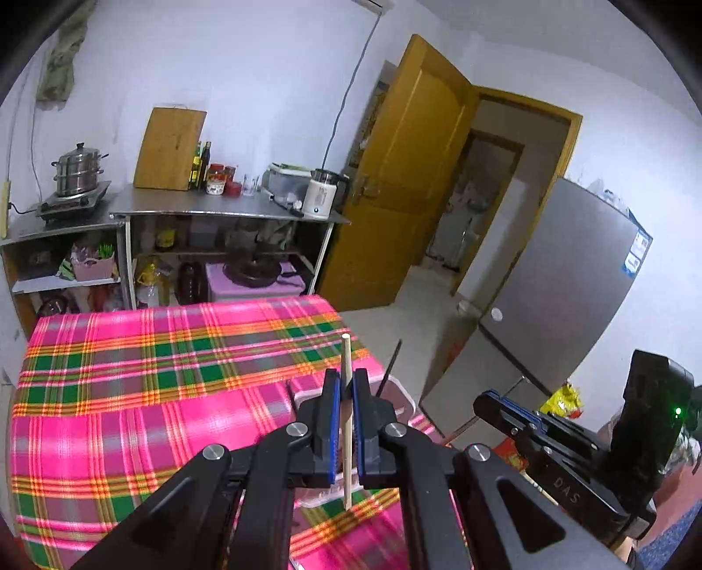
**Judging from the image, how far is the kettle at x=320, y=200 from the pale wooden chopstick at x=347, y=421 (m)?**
1.277 m.

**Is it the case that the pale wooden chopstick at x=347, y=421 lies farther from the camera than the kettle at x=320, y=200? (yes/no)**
No.

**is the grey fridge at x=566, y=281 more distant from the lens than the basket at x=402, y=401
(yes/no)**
Yes.

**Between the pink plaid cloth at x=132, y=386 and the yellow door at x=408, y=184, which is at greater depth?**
The yellow door.

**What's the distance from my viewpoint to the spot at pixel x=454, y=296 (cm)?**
313.1 cm.

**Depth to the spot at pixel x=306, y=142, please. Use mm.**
1433 mm.

